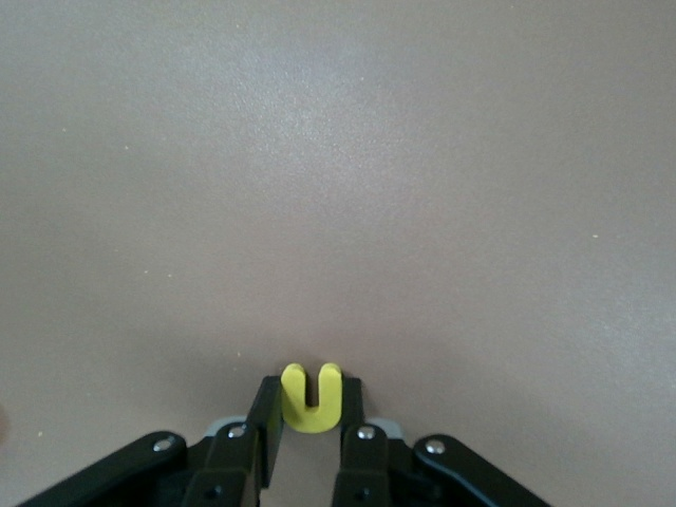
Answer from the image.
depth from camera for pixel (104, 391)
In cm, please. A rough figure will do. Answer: 16 cm
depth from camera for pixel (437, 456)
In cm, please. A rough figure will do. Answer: 11 cm
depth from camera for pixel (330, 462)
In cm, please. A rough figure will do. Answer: 16 cm
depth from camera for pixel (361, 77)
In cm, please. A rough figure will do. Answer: 16 cm
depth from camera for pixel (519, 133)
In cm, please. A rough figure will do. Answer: 16 cm
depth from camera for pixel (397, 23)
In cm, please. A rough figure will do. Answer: 16 cm
